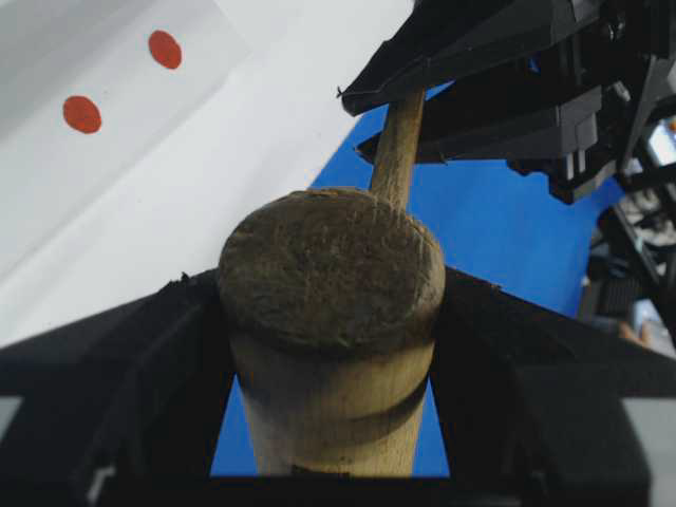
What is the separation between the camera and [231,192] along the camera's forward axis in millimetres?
376

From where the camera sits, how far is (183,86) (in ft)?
1.177

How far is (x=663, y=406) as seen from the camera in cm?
8.5

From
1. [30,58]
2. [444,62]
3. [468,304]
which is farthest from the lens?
[30,58]

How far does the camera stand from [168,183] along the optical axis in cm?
34.8

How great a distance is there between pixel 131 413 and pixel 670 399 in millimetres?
70

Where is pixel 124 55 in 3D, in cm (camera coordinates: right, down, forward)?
(-10.1, -9.7, 33.4)

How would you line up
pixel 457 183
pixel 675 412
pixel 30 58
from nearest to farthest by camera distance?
pixel 675 412, pixel 30 58, pixel 457 183

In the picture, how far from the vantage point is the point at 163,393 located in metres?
0.102

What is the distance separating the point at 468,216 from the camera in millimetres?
547

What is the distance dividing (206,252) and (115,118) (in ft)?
0.267

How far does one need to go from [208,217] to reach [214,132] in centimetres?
5.1

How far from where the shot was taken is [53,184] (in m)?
0.296

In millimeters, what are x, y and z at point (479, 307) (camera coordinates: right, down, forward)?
(27, 10, 119)

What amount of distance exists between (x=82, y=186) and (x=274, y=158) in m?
0.128

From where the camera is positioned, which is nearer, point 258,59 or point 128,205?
point 128,205

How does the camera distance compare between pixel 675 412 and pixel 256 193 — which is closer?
pixel 675 412

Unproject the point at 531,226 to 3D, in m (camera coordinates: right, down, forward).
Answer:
(0.189, -0.022, 0.618)

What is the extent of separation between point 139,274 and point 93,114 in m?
0.078

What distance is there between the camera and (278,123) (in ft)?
1.361

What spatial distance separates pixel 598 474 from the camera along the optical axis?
83 millimetres

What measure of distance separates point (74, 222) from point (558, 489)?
26.9 cm

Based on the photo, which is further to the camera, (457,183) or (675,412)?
(457,183)
